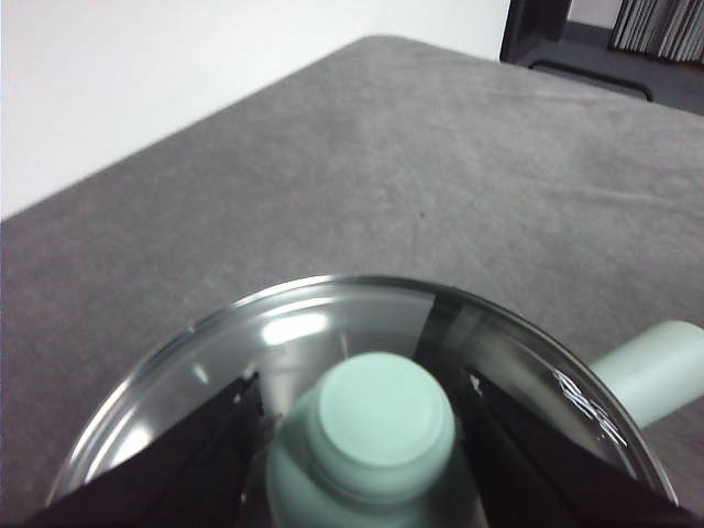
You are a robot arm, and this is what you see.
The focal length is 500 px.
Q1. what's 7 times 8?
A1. 7 times 8 is 56.

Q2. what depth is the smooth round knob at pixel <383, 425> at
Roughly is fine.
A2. It's about 10 cm away.

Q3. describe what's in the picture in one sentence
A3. A lid with a pale green knob sits between dark gripper fingers over a dark grey surface, with a pale green handle sticking out to the right.

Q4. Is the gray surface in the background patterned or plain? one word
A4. Plain

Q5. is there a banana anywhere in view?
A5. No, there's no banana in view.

